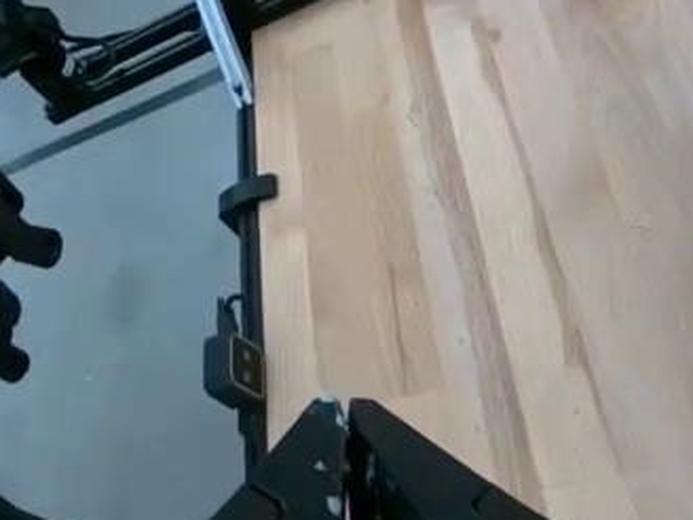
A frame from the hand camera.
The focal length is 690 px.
Question: Tell me the distance from the viewpoint to pixel 605,195.
(A) 85.3 centimetres
(B) 50.8 centimetres
Answer: B

Question: Of pixel 87,398 and pixel 311,41, which has the smaller depth?
(A) pixel 311,41
(B) pixel 87,398
Answer: A

Question: Is pixel 637,347 more in the foreground than pixel 229,516?
(A) No
(B) Yes
Answer: A

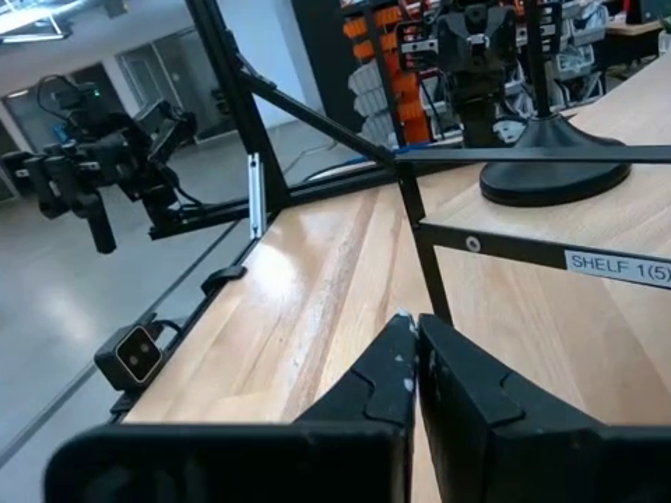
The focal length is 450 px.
Question: Tell me the distance from the viewpoint to pixel 98,316.
(A) 307.7 centimetres
(B) 161.1 centimetres
(C) 84.4 centimetres
(D) 587.6 centimetres
Answer: A

Question: Of pixel 242,343 and pixel 569,137, which has the smaller depth?
(A) pixel 242,343
(B) pixel 569,137
Answer: B

Question: Is pixel 45,447 more in the foreground than pixel 332,299?
(A) No
(B) Yes
Answer: A

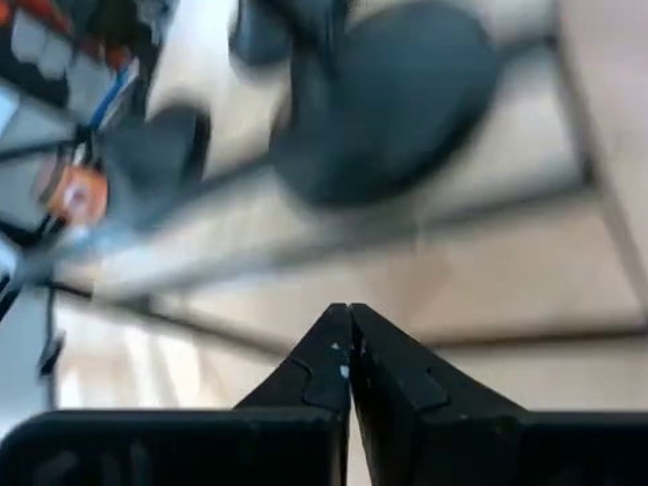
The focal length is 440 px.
Question: Tell me the distance from the viewpoint to pixel 69,381.
(A) 49.8 centimetres
(B) 17.2 centimetres
(C) 84.5 centimetres
(D) 29.3 centimetres
Answer: A

Question: Of pixel 311,365 and pixel 478,172, which has the smaller depth?
(A) pixel 311,365
(B) pixel 478,172
Answer: A

Question: Is pixel 272,186 more in the foreground than pixel 311,355?
(A) No
(B) Yes
Answer: A

